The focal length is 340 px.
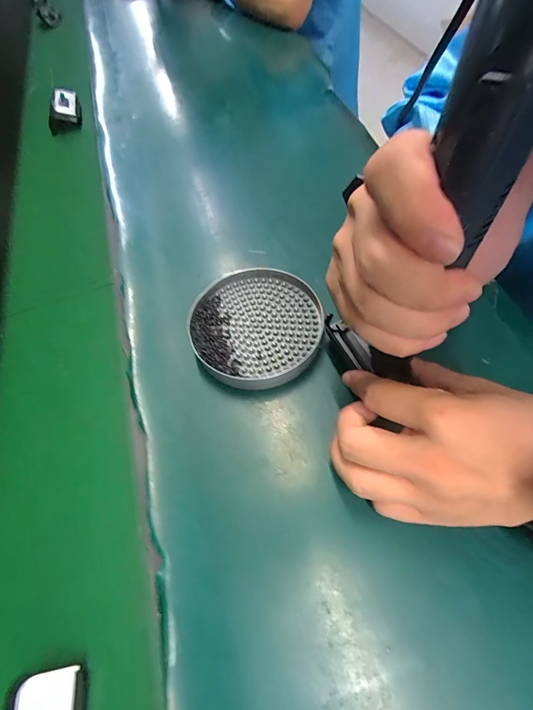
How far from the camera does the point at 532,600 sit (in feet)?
0.628

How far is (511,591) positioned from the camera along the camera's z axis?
7.60 inches

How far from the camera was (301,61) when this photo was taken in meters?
0.659

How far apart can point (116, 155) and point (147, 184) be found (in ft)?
0.264

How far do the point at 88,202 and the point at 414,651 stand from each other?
0.722m

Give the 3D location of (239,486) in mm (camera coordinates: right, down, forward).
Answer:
(-20, 100, 251)

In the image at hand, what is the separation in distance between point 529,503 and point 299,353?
173 mm

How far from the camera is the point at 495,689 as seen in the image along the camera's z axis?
0.174 m

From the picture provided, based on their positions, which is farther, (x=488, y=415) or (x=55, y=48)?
(x=55, y=48)

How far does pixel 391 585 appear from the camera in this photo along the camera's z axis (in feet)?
0.662

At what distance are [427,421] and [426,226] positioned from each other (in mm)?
99

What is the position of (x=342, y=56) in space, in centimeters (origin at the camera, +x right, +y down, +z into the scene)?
(18.1, -70.5, 84.7)

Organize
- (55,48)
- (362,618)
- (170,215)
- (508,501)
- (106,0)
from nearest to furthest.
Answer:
(508,501) → (362,618) → (170,215) → (55,48) → (106,0)

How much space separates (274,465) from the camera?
0.260 meters

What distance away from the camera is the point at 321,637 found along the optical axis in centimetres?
19.3

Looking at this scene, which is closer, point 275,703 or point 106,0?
point 275,703

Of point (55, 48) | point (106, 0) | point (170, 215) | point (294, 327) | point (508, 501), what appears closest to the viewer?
point (508, 501)

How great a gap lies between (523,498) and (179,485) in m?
0.212

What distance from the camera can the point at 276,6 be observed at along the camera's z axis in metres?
0.596

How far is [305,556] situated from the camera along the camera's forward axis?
8.56 inches

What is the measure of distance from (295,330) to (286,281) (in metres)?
0.053

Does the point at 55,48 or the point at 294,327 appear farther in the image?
the point at 55,48

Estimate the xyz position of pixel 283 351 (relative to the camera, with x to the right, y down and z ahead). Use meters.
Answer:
(0.014, -0.002, 0.286)
